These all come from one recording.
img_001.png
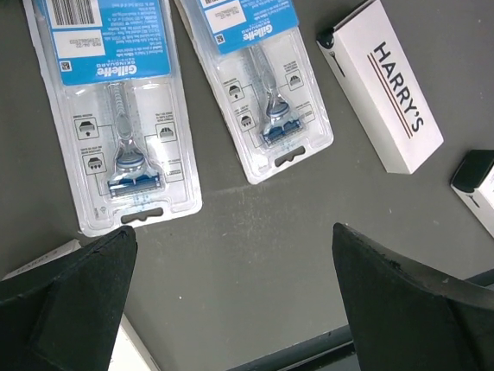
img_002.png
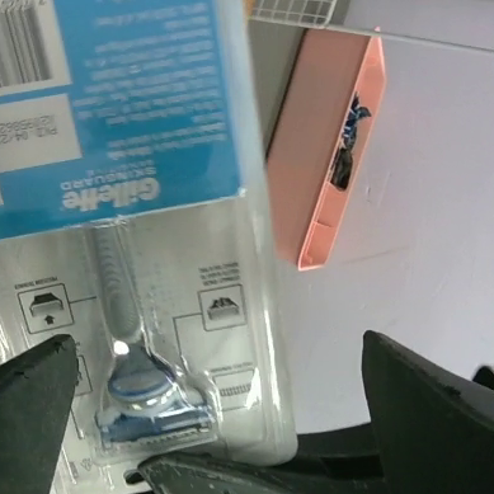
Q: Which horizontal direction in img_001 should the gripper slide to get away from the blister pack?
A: right
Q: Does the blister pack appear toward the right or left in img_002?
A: left
